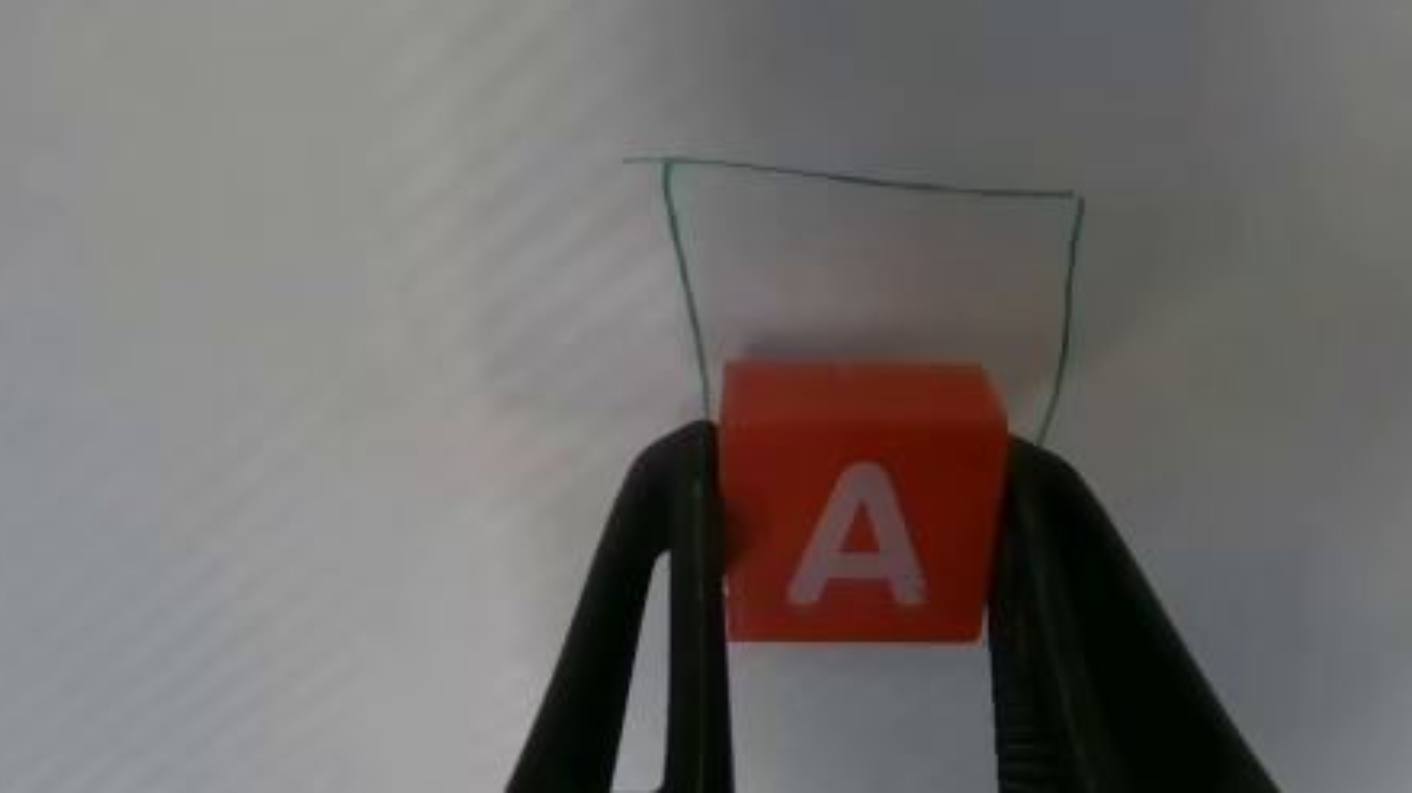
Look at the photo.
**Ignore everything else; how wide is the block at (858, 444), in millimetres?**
29 mm

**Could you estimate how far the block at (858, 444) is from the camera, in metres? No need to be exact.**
0.11 m

